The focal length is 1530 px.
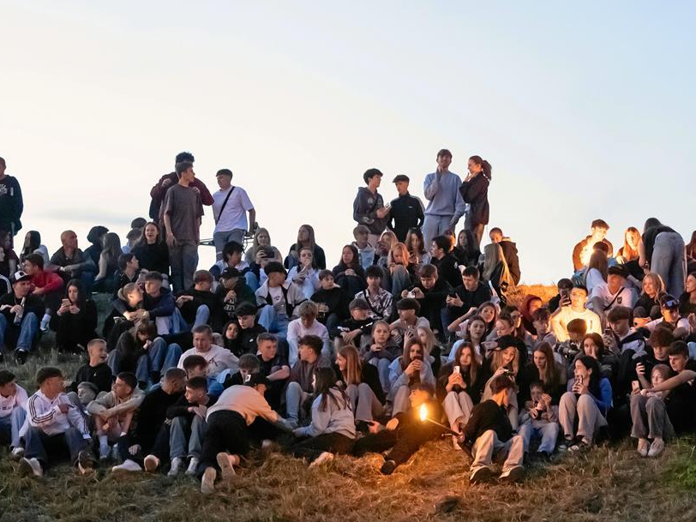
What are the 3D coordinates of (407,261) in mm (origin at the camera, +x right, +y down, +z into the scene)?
(690, 0, 17708)

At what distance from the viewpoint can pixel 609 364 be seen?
15.1 metres

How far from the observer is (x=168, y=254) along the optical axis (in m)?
18.0

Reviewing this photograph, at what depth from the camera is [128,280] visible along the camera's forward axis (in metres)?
17.7

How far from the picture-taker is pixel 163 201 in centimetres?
1818

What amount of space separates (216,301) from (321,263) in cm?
166

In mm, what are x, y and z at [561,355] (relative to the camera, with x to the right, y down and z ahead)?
(2151, 948, 15325)

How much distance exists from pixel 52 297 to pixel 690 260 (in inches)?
300

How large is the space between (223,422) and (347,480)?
145cm

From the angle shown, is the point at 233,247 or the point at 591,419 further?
the point at 233,247

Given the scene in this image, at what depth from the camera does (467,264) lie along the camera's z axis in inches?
717

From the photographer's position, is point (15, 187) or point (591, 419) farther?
point (15, 187)

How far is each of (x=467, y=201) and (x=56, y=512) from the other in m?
6.85

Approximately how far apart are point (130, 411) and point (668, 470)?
526cm

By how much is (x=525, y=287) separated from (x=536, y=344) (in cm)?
493

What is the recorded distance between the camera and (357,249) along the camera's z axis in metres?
18.0

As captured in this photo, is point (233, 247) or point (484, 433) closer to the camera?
point (484, 433)

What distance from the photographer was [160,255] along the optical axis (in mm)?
17929

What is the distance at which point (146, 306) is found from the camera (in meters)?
16.6

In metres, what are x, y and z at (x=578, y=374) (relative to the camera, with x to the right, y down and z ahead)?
(2.20, 1.08, 14.58)

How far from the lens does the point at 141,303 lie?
16.6 metres
